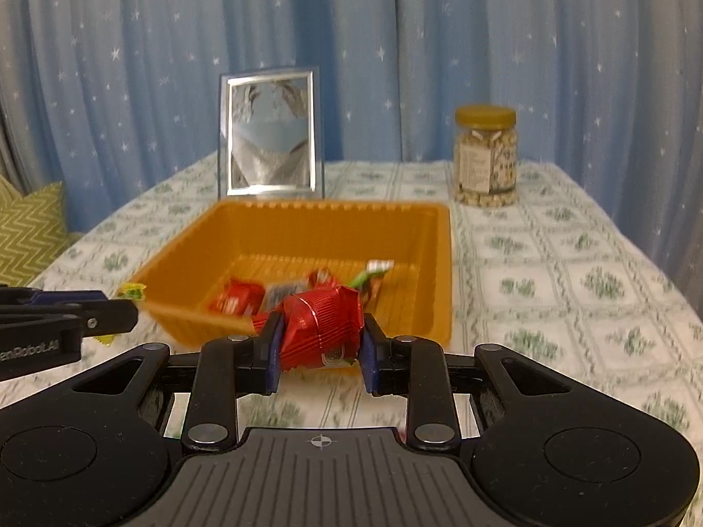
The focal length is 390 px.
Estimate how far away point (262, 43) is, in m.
0.787
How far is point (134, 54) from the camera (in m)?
0.858
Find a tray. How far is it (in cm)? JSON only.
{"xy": [441, 265], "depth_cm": 30.0}
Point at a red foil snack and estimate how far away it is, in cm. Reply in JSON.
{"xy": [322, 327], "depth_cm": 12.4}
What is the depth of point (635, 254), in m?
0.357
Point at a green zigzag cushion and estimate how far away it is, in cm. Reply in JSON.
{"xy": [12, 239], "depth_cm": 80.5}
